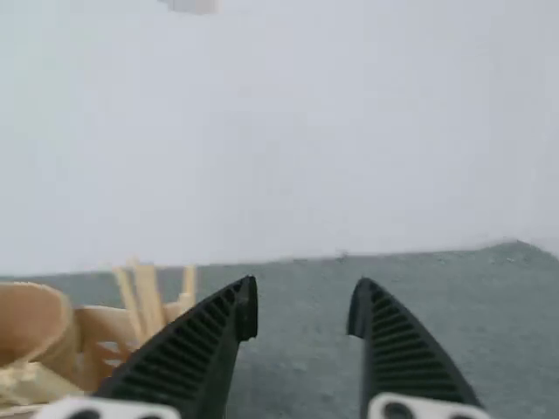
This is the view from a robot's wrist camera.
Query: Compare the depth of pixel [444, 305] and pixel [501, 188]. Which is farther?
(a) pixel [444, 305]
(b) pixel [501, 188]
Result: b
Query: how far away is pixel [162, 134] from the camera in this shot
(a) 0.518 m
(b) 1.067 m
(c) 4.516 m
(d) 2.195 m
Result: a
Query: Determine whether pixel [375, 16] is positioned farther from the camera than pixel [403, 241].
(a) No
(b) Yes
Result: a
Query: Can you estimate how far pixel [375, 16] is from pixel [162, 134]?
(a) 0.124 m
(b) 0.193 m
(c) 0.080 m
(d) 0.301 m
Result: d
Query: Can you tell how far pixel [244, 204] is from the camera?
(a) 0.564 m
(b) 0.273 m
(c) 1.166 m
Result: a
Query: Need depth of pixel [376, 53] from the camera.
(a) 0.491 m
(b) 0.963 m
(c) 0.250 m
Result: a
